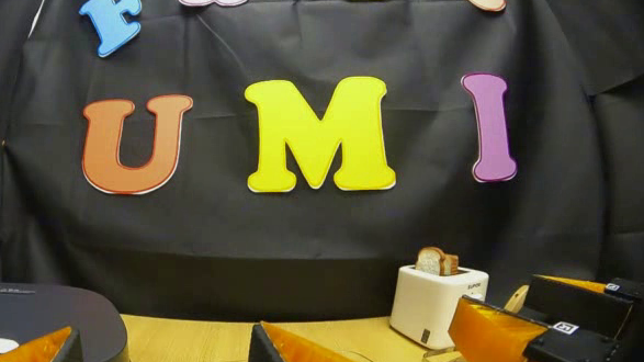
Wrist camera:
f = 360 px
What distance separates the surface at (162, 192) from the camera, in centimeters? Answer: 73.9 cm
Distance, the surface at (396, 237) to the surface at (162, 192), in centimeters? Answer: 54.6 cm
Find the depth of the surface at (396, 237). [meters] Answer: 0.759 m
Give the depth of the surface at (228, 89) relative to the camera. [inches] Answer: 30.6 in
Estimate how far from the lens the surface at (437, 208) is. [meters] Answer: 0.765 m
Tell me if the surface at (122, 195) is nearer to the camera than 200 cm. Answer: yes
